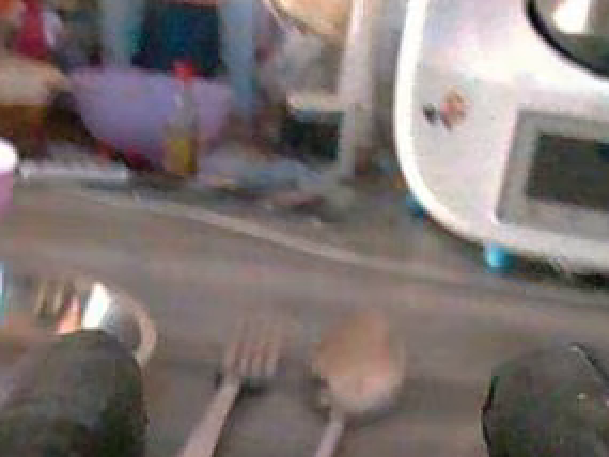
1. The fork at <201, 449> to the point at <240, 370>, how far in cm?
Roughly 6.5 cm
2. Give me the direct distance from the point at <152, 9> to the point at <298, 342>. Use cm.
Roughly 52.1 cm
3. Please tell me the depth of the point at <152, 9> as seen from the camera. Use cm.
Roughly 82.1 cm
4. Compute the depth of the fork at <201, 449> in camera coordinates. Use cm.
Roughly 28.5 cm
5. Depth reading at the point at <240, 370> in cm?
Roughly 34.7 cm
